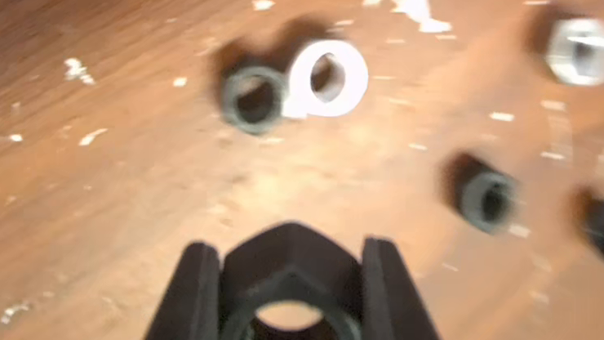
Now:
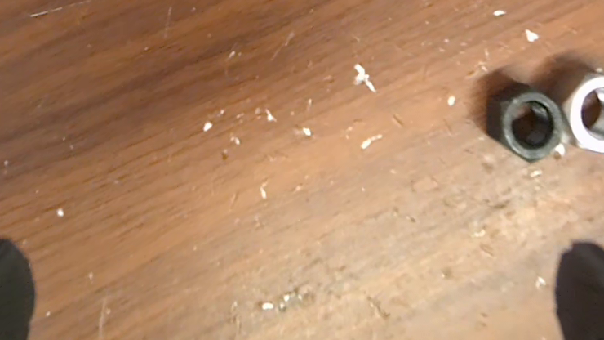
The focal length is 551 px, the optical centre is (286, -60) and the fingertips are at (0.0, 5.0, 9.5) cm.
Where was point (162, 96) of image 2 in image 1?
out of view
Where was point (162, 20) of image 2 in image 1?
out of view
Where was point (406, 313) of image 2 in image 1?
[145, 300]
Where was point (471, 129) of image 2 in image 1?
[204, 107]
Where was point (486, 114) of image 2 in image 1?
[217, 91]
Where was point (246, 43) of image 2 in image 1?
out of view
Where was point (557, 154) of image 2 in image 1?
[293, 119]
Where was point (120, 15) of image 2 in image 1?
out of view
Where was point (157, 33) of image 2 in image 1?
out of view
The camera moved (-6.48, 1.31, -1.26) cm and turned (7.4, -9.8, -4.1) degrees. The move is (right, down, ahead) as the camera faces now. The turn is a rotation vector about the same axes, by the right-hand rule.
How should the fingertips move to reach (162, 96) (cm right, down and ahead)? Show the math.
Match in image 1: out of view, so can't triangulate
Depth: about 18.0 cm
Right of the camera: about -4.0 cm
Down from the camera: about 4.7 cm
Offset = (right, down, depth) - fingertips = (-4.0, 4.7, 18.0) - (0.0, 5.0, 9.5) = (-4.0, -0.3, 8.5) cm
Would the fingertips close on that exact spot? no
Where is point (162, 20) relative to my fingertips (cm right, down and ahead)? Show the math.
Match in image 1: out of view, so can't triangulate
Depth: about 18.2 cm
Right of the camera: about -4.1 cm
Down from the camera: about 2.4 cm
Offset = (right, down, depth) - fingertips = (-4.1, 2.4, 18.2) - (0.0, 5.0, 9.5) = (-4.1, -2.6, 8.7) cm
Would the fingertips close on that exact spot? no
